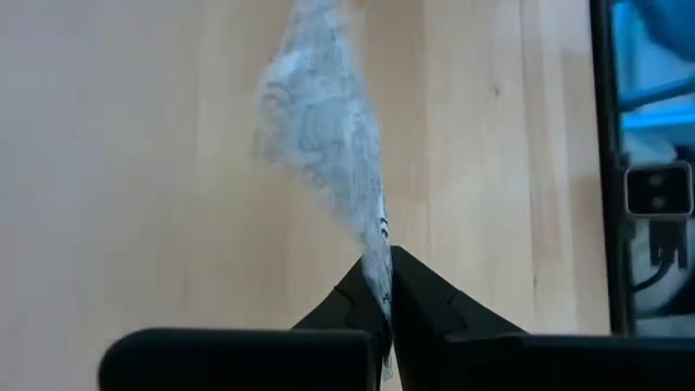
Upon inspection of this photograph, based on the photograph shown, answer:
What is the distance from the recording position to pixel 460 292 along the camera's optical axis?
74 millimetres

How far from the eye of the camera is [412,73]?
9.22 inches

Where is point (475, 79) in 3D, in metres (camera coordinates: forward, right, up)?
(0.257, 0.091, 0.088)

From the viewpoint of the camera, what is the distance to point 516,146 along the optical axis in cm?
26.8

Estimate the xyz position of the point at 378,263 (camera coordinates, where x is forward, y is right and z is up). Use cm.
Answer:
(9.1, 0.7, -1.7)

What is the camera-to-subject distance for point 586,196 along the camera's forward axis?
29.8 centimetres

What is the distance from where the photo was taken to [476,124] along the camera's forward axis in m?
0.253

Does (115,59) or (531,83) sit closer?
(115,59)

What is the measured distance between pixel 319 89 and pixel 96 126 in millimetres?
120

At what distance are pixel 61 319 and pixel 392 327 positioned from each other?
149 millimetres

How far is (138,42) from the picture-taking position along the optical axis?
17.1 cm

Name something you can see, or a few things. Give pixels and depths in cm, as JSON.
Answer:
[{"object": "pack", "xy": [323, 130], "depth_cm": 10.8}]

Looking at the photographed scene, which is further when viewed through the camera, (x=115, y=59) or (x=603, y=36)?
(x=603, y=36)

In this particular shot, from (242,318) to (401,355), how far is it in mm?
120

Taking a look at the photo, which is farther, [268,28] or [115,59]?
[268,28]

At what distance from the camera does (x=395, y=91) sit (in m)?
0.228

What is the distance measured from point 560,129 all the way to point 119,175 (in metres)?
0.315

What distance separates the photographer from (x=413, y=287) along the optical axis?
0.251 feet
